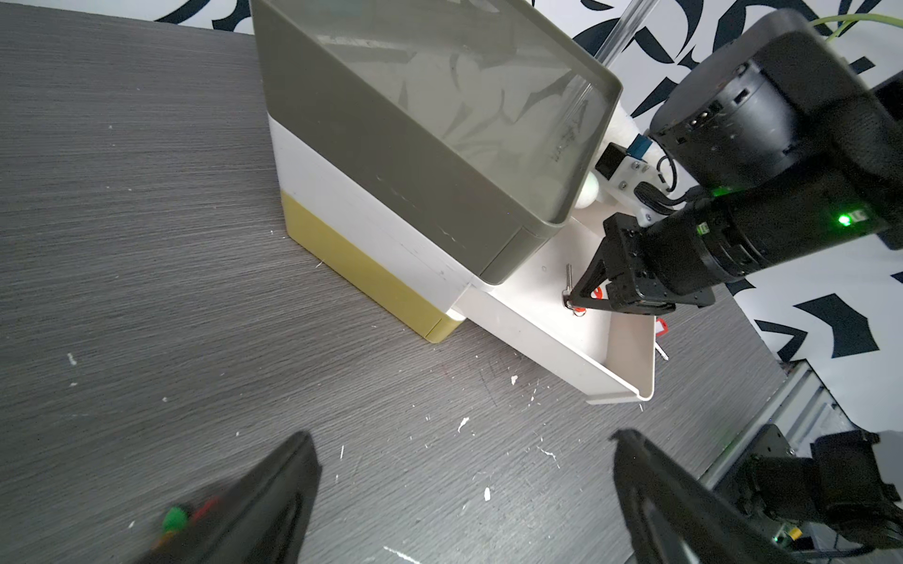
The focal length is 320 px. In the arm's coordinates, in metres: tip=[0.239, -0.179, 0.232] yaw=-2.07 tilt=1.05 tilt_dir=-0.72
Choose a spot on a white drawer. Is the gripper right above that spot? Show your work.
White drawer: at (611, 375)
Where the gripper would land: (368, 464)
Offset right in the picture ~ 0.161 m
Offset up in the picture ~ 0.055 m
Picture right, in the arm's axes = (cos(yaw), sin(yaw)) = (cos(-2.07), sin(-2.07)) = (-0.479, -0.878)
Picture up, in the arm's axes = (-sin(yaw), cos(yaw)) = (0.878, -0.479)
Move = offset right * picture right + offset up * picture up = 0.161 * (-0.479, -0.878) + 0.055 * (0.878, -0.479) = (-0.029, -0.168) m
Goal = tip + move = (0.239, -0.179) + (-0.029, -0.168) = (0.210, -0.347) m
Length of the move = sqrt((-0.029)**2 + (-0.168)**2) = 0.170 m
Lined up (within 0.02 m)? 0.170 >= 0.02, so no
